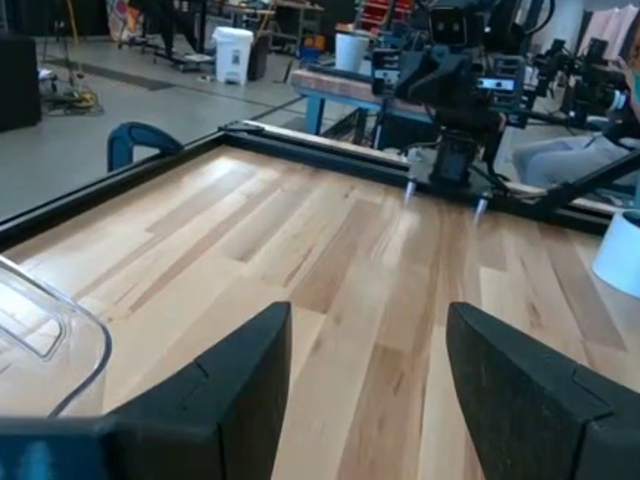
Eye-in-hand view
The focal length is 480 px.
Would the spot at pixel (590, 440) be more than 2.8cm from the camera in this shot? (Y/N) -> Y
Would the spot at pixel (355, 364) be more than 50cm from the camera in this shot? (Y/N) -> N
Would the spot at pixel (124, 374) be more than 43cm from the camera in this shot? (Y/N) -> N
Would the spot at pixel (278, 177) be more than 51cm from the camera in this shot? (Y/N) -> Y
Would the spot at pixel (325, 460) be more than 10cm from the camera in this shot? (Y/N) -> Y
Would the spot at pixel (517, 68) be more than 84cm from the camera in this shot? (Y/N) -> N
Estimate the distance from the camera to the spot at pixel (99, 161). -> 272cm
